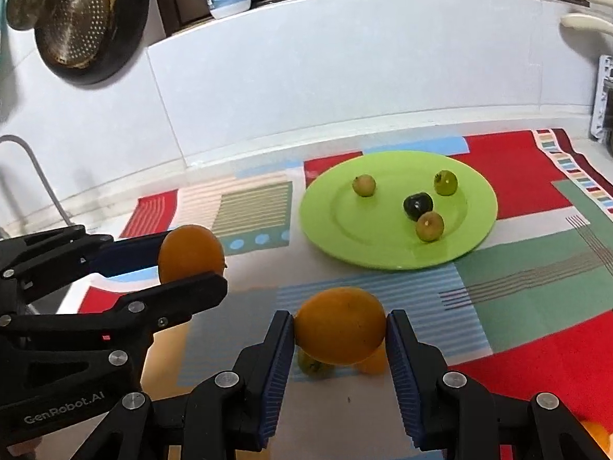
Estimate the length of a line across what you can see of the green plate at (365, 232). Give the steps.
Actual span ≈ 21.3 cm
Opposite edges: (300, 210), (497, 210)
Apparent span = 497 - 300 = 197 px
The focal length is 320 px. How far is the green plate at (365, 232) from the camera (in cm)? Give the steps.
Depth = focal length × actual span / apparent span = 320 × 21.3 / 197 = 34.6 cm
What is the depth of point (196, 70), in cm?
37.0
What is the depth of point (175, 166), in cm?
45.7
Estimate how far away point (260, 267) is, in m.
0.320
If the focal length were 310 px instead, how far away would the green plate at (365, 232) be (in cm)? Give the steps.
Depth = focal length × actual span / apparent span = 310 × 21.3 / 197 = 33.5 cm
